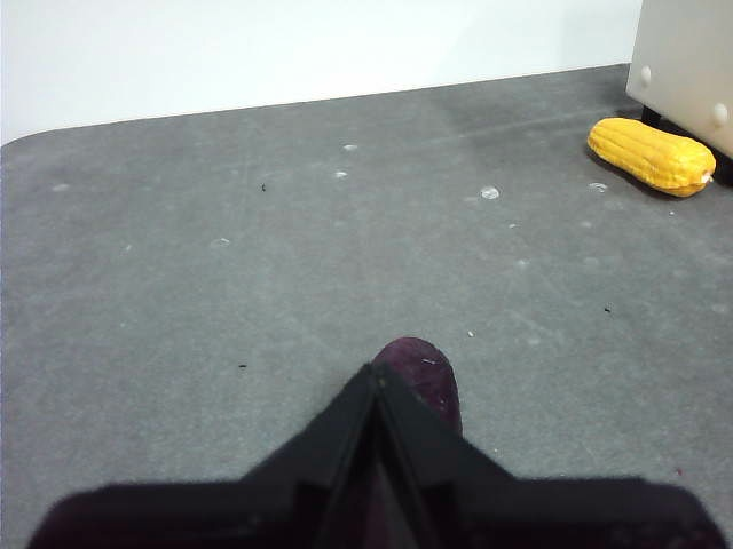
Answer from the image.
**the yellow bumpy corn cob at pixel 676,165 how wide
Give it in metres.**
about 0.045 meters

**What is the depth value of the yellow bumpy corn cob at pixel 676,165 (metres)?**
about 0.398 meters

